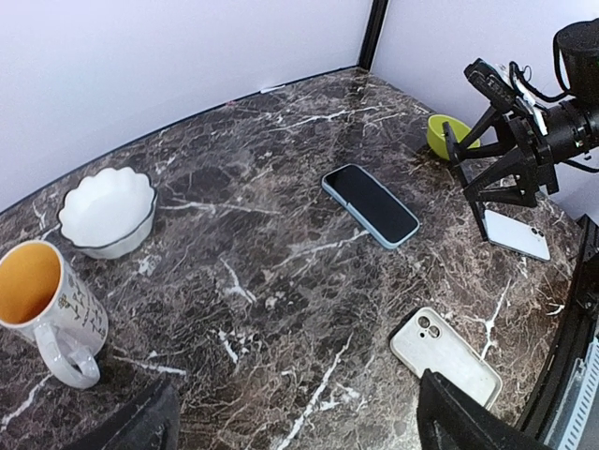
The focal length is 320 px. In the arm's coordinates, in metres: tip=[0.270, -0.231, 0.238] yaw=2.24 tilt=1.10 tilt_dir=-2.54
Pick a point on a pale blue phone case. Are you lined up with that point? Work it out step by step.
Pale blue phone case: at (389, 246)
Going straight down, the gripper lands at: (268, 430)
Offset right in the image: about 0.155 m
Offset up in the image: about 0.225 m
Image right, in the arm's axes = (cos(yaw), sin(yaw)) = (cos(2.24), sin(2.24)) = (-0.620, 0.784)
Image up, in the arm's axes = (-sin(yaw), cos(yaw)) = (-0.784, -0.620)
Move = offset right * image right + offset up * image up = 0.155 * (-0.620, 0.784) + 0.225 * (-0.784, -0.620) = (-0.273, -0.018) m
Goal = tip + move = (0.270, -0.231) + (-0.273, -0.018) = (-0.003, -0.249) m
Length of the move = sqrt((-0.273)^2 + (-0.018)^2) = 0.274 m
Lined up (within 0.02 m)? 0.274 >= 0.02, so no
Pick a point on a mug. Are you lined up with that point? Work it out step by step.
Mug: at (76, 318)
Going straight down, the gripper lands at: (268, 430)
Offset right in the image: about -0.180 m
Offset up in the image: about 0.069 m
Image right, in the arm's axes = (cos(yaw), sin(yaw)) = (cos(2.24), sin(2.24)) = (-0.620, 0.784)
Image up, in the arm's axes = (-sin(yaw), cos(yaw)) = (-0.784, -0.620)
Move = offset right * image right + offset up * image up = -0.180 * (-0.620, 0.784) + 0.069 * (-0.784, -0.620) = (0.058, -0.184) m
Goal = tip + move = (0.270, -0.231) + (0.058, -0.184) = (0.328, -0.415) m
Length of the move = sqrt(0.058^2 + (-0.184)^2) = 0.193 m
Lined up (within 0.02 m)? 0.193 >= 0.02, so no
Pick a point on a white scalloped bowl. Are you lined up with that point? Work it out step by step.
White scalloped bowl: at (107, 215)
Going straight down, the gripper lands at: (268, 430)
Offset right in the image: about -0.231 m
Offset up in the image: about 0.244 m
Image right, in the arm's axes = (cos(yaw), sin(yaw)) = (cos(2.24), sin(2.24)) = (-0.620, 0.784)
Image up, in the arm's axes = (-sin(yaw), cos(yaw)) = (-0.784, -0.620)
Move = offset right * image right + offset up * image up = -0.231 * (-0.620, 0.784) + 0.244 * (-0.784, -0.620) = (-0.048, -0.332) m
Goal = tip + move = (0.270, -0.231) + (-0.048, -0.332) = (0.222, -0.563) m
Length of the move = sqrt((-0.048)^2 + (-0.332)^2) = 0.335 m
Lined up (within 0.02 m)? 0.335 >= 0.02, so no
